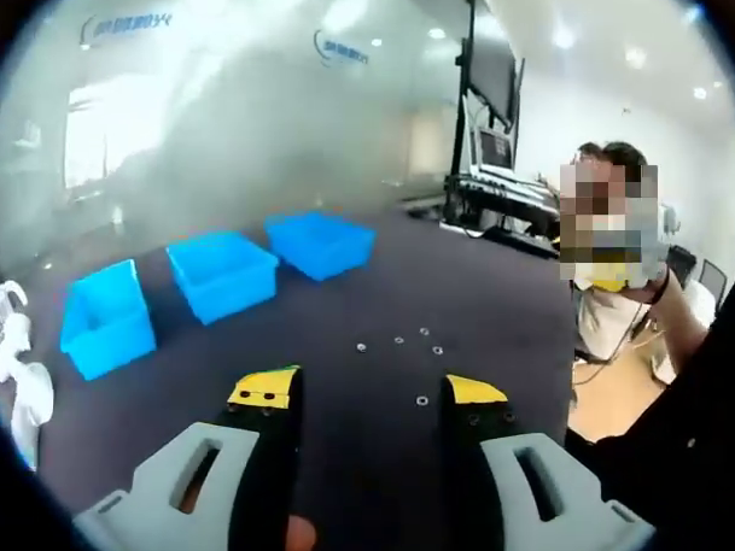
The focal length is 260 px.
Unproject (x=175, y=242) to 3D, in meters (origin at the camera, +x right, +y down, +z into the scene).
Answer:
(-0.437, -0.068, 0.460)

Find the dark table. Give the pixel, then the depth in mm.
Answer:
(338, 406), 184 mm

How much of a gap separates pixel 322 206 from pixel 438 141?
81.2 centimetres

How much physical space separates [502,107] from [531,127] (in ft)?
9.23

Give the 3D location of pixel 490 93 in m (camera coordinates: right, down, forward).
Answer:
(0.398, -0.580, 0.597)

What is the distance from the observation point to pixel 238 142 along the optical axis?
48.6cm

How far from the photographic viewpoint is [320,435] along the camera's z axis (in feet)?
0.52

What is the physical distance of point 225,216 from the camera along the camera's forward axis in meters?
0.54

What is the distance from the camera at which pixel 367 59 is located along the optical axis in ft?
2.08

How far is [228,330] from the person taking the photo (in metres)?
0.24

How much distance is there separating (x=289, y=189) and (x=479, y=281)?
0.54m

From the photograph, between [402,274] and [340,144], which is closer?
[402,274]

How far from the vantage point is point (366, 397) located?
0.20 m

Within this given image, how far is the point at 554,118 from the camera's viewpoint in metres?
2.20

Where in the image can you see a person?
(628, 286)

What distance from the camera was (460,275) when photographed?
0.41m

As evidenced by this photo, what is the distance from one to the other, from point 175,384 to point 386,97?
3.305 ft

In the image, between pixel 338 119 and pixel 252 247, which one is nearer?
pixel 252 247

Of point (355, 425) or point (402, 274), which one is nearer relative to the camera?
point (355, 425)
